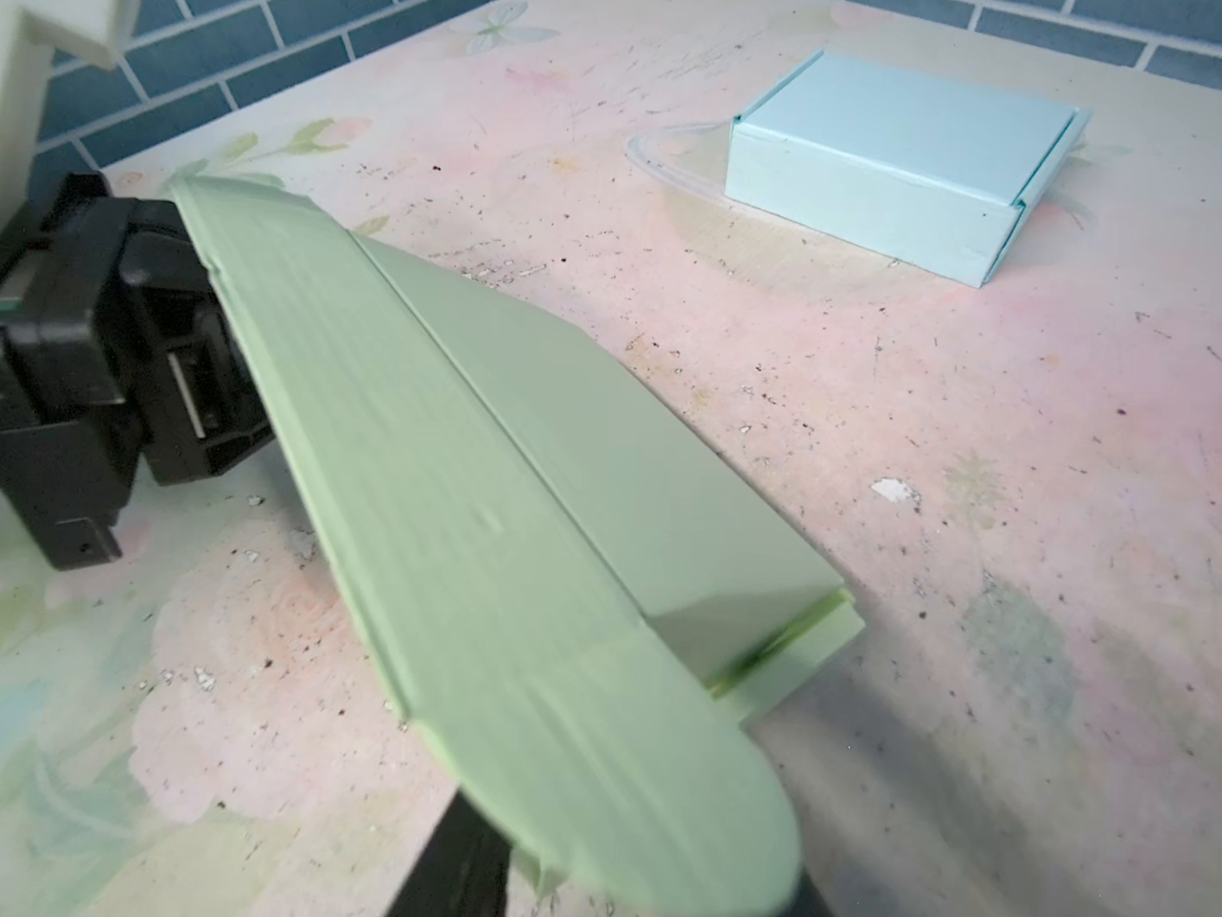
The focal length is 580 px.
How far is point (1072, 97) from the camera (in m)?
0.40
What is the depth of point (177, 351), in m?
0.16
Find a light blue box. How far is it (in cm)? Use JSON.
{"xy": [906, 162], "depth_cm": 29.1}
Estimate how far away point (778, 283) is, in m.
0.31
